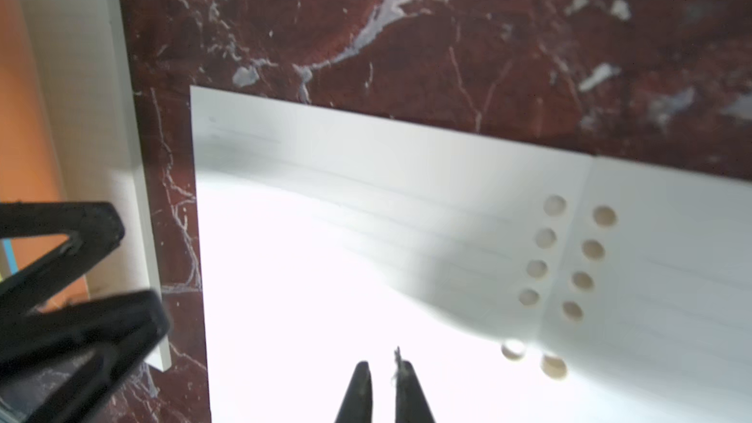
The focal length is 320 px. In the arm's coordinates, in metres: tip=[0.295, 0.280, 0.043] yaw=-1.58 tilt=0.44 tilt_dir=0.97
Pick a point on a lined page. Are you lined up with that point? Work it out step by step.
Lined page: at (371, 226)
Where the gripper would land: (413, 317)
Error right in the picture ≈ -0.017 m
Error up in the picture ≈ 0.032 m
Picture right, in the arm's axes = (cos(yaw), sin(yaw)) = (cos(-1.58), sin(-1.58)) = (-0.009, -1.000)
Picture up, in the arm's axes = (-sin(yaw), cos(yaw)) = (1.000, -0.009)
Move = error right × picture right + error up × picture up = -0.017 × (-0.009, -1.000) + 0.032 × (1.000, -0.009) = (0.032, 0.017) m
New position = tip + move = (0.295, 0.280) + (0.032, 0.017) = (0.327, 0.297) m
Distance to move = √(0.032² + 0.017²) = 0.036 m
Lined up (within 0.02 m)? 0.036 ≥ 0.02, so no
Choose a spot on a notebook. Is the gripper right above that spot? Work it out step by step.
Notebook: at (612, 308)
Where the gripper would land: (413, 317)
Error right in the picture ≈ 0.062 m
Error up in the picture ≈ 0.018 m
Picture right, in the arm's axes = (cos(yaw), sin(yaw)) = (cos(-1.58), sin(-1.58)) = (-0.009, -1.000)
Picture up, in the arm's axes = (-sin(yaw), cos(yaw)) = (1.000, -0.009)
Move = error right × picture right + error up × picture up = 0.062 × (-0.009, -1.000) + 0.018 × (1.000, -0.009) = (0.017, -0.062) m
New position = tip + move = (0.295, 0.280) + (0.017, -0.062) = (0.312, 0.218) m
Distance to move = √(0.017² + (-0.062)²) = 0.064 m
Lined up (within 0.02 m)? 0.064 ≥ 0.02, so no
